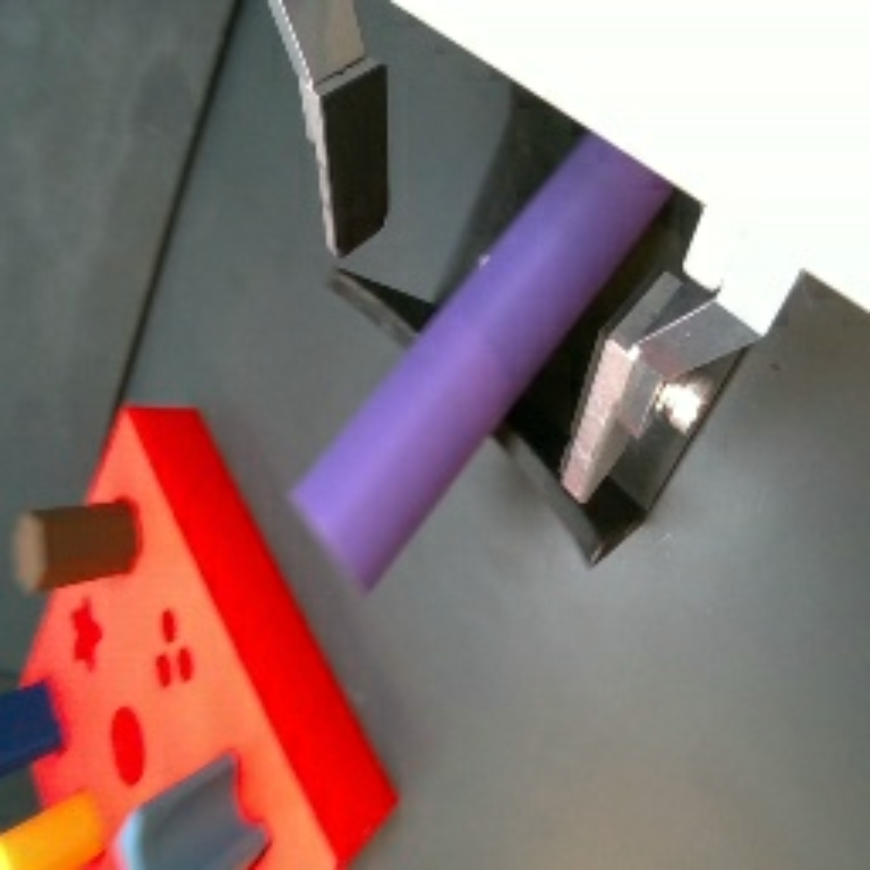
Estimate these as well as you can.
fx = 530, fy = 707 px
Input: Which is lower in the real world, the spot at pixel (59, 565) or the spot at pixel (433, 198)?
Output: The spot at pixel (433, 198).
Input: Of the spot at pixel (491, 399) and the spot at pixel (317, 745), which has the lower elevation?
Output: The spot at pixel (317, 745).
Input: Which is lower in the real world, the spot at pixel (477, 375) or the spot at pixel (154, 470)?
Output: The spot at pixel (154, 470).
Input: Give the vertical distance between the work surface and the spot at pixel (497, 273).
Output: Approx. 7.4 cm.
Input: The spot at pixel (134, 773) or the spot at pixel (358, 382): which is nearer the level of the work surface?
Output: The spot at pixel (358, 382).
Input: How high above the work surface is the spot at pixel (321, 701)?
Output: Approx. 1.6 cm.
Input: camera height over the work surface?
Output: Approx. 22.6 cm.
